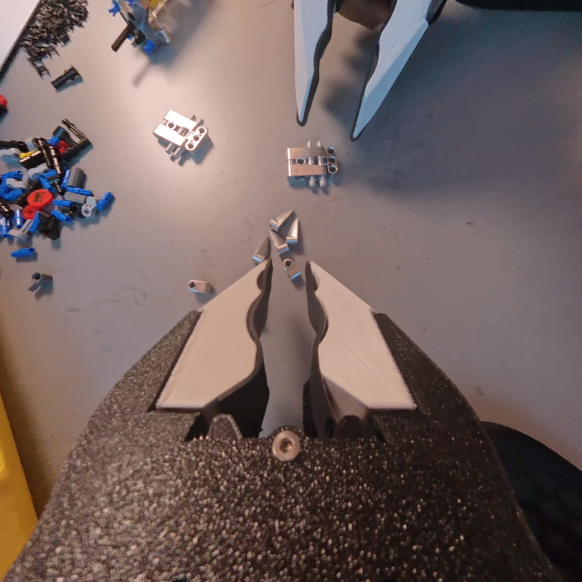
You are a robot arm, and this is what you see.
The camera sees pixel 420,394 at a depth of 7 centimeters.
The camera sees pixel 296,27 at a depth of 15 centimeters.
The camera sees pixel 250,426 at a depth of 16 centimeters.
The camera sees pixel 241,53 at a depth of 22 centimeters.
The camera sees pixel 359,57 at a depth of 22 centimeters.
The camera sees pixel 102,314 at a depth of 18 centimeters.
